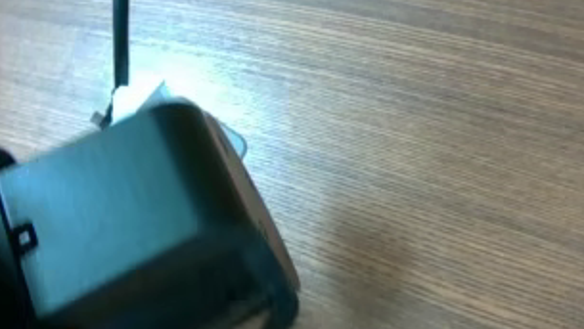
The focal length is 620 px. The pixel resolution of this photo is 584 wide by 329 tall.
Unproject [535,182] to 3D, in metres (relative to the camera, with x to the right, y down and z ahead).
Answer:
(0.130, 0.010, 0.327)

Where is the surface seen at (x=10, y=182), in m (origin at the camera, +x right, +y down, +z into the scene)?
(-0.067, 0.004, 0.150)

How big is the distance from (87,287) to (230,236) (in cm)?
3.3

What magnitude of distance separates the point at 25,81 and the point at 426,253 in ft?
1.055

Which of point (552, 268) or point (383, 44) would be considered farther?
point (383, 44)

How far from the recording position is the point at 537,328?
30.6cm

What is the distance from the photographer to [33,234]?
145 mm

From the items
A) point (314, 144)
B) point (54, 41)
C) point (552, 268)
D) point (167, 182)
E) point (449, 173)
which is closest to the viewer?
point (167, 182)

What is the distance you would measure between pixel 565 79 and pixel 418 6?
0.098 meters

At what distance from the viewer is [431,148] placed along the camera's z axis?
0.352 metres

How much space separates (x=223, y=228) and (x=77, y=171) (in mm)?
38

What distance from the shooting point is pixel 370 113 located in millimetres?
370

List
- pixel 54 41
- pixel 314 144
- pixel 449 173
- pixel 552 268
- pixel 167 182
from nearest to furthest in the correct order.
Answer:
pixel 167 182 → pixel 552 268 → pixel 449 173 → pixel 314 144 → pixel 54 41

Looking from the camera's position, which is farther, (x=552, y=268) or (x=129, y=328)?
(x=552, y=268)

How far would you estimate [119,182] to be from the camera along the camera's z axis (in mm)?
144

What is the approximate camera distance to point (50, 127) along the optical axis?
448 millimetres

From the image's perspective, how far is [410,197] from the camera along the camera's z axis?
34.7cm

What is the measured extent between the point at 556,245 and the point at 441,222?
2.36 inches

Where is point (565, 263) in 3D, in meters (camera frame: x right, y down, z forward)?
(0.140, 0.051, 0.311)

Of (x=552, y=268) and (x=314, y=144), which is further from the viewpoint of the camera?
(x=314, y=144)

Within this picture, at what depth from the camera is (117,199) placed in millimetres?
143

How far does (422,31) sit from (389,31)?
2.0 centimetres

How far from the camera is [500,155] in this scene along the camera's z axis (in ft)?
1.108
